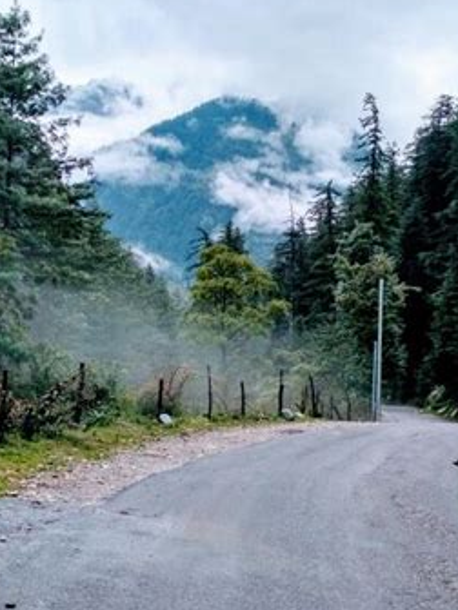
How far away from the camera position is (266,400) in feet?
76.9

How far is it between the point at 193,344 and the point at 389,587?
2663cm

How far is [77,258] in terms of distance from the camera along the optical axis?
26.2m

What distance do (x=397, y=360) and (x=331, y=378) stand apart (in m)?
7.03

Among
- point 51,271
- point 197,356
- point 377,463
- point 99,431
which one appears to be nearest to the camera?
point 377,463

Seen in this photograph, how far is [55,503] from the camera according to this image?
7.94 m

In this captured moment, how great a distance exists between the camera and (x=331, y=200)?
197 ft

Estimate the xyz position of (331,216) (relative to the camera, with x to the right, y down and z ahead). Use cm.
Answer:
(819, -687, 5976)

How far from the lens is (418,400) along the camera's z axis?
44918 mm

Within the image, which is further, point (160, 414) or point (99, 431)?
point (160, 414)

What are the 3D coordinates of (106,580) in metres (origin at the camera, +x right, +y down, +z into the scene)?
(-0.92, 2.05, 5.16)

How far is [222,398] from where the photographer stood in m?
21.2

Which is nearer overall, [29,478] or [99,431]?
[29,478]

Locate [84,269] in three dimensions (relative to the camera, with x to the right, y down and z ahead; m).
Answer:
(-5.91, -1.39, 29.81)

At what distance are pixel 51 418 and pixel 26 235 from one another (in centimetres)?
1086

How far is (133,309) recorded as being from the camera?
4262 cm

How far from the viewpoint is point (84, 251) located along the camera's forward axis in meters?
27.6

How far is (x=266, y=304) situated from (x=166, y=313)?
23.7 m

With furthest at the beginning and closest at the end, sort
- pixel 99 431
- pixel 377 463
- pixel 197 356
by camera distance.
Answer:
pixel 197 356 > pixel 99 431 > pixel 377 463

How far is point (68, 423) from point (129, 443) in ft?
3.88

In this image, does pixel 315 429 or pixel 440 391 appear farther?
pixel 440 391

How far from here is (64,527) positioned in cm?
677

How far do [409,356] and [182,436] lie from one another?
116 feet
